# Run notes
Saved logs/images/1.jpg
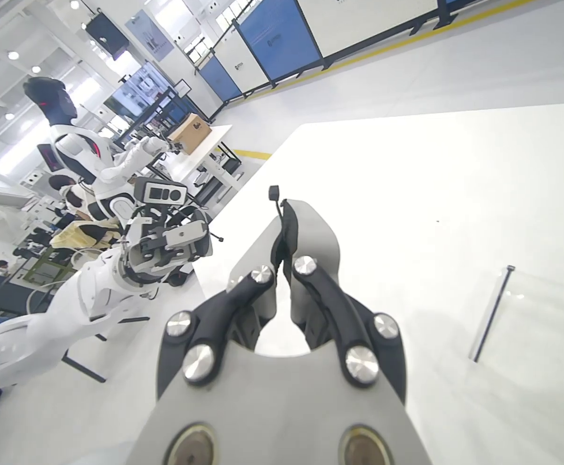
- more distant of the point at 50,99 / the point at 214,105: The point at 214,105.
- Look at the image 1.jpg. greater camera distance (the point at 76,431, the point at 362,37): The point at 362,37.
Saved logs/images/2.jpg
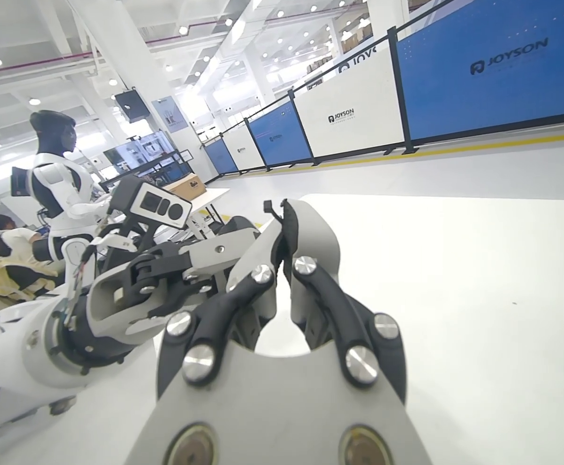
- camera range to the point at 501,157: 146 centimeters.
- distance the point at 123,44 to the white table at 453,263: 601 centimeters.
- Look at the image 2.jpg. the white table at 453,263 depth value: 30 centimeters.
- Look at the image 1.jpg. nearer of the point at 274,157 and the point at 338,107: The point at 274,157.
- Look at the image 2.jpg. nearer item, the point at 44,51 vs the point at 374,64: The point at 374,64.
